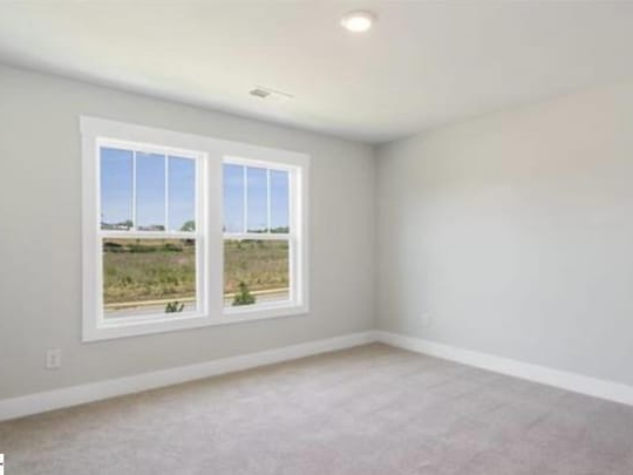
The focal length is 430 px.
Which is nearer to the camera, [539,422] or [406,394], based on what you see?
[539,422]

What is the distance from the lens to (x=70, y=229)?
10.7 ft

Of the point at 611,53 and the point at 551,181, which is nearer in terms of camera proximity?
the point at 611,53

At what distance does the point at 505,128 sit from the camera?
4.08 m

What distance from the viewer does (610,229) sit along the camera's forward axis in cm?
340

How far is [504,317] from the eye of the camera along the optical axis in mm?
4084

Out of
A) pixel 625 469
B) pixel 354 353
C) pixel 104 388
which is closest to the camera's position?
pixel 625 469

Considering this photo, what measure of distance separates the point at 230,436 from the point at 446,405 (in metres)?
1.62

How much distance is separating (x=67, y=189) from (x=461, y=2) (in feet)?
9.70

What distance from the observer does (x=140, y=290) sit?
376cm

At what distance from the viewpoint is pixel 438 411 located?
10.3 ft

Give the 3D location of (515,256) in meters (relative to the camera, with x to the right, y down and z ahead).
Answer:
(1.85, 0.18, 4.02)

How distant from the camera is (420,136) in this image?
487 cm

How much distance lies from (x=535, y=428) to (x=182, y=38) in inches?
133

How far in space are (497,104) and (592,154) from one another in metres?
0.90

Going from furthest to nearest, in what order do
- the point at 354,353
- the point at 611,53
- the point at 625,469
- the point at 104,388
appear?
the point at 354,353
the point at 104,388
the point at 611,53
the point at 625,469

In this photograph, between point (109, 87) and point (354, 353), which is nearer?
point (109, 87)

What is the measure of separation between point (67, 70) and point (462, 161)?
3.61m

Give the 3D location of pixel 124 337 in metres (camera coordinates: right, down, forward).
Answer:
(-1.57, 0.81, 3.50)

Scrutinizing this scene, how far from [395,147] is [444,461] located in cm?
362

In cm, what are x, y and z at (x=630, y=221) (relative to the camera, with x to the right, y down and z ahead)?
(240, -13, 330)

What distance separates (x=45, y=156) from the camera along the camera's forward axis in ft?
10.4

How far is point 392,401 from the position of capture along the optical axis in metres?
3.33
